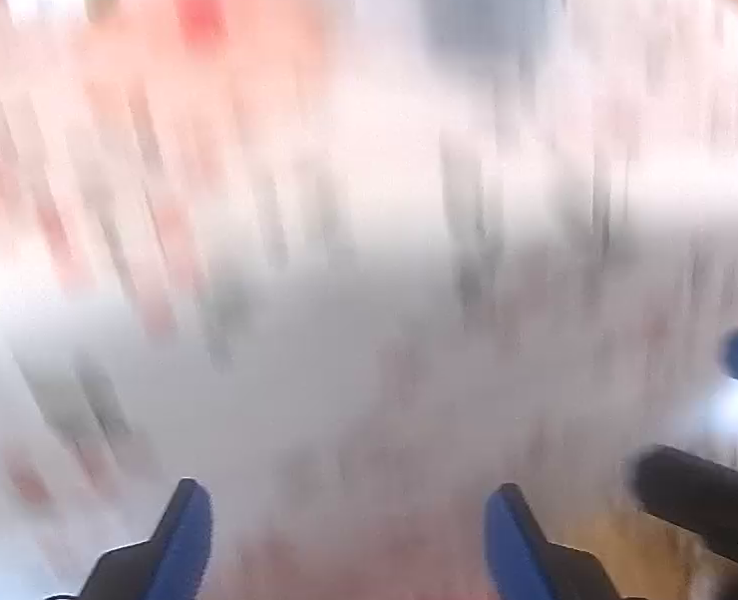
the spot at (341, 462) depth value (cm)	23.2
measured depth of the spot at (96, 538) (cm)	20.9
measured depth of the spot at (35, 389) (cm)	14.2
sensor-to-spot at (644, 548) distance (cm)	87.7
the spot at (3, 449)-to-spot at (679, 140) depth gap (cm)	8.6
the spot at (234, 228) distance from lens (cm)	15.6
